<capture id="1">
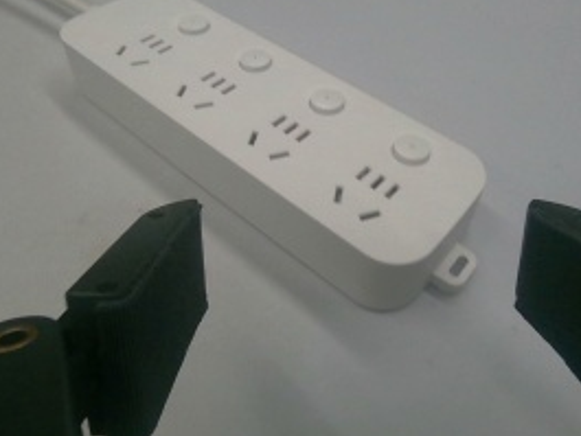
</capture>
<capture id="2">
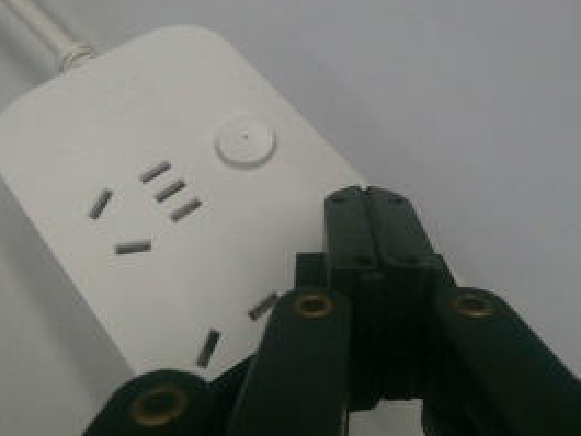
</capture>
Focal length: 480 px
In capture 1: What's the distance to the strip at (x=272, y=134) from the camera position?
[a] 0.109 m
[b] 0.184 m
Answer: b
